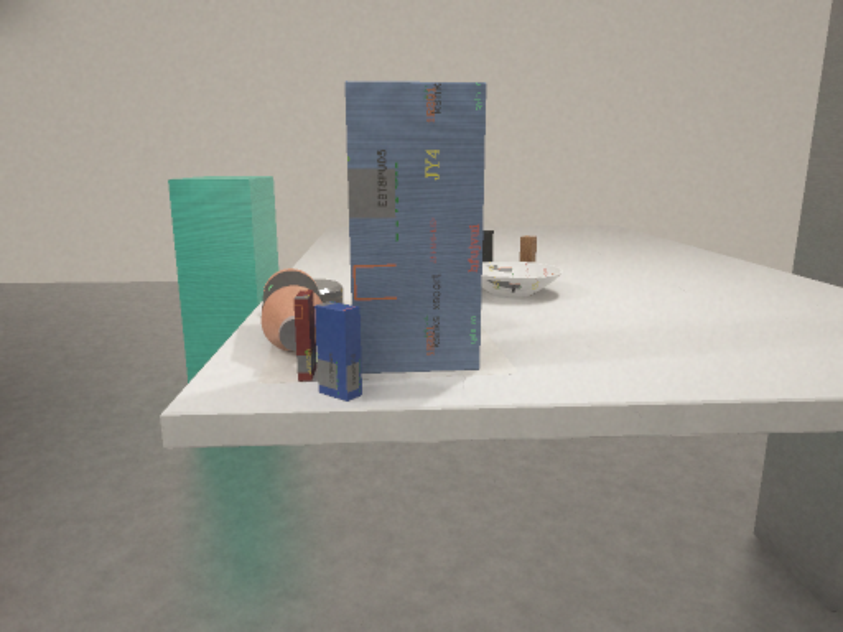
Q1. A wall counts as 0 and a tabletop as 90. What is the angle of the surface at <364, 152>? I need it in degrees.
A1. 0°

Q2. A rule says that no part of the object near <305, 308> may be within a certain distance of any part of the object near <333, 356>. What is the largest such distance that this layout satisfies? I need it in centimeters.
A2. 2.4 cm

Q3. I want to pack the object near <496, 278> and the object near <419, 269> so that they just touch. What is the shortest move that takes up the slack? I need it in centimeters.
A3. 21.9 cm

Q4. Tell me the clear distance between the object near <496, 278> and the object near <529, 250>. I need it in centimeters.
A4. 14.5 cm

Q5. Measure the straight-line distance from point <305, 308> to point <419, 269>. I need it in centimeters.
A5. 10.2 cm

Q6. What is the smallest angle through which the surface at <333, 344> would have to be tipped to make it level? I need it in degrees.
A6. 90°

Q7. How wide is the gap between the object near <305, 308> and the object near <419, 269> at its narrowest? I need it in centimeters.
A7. 3.3 cm

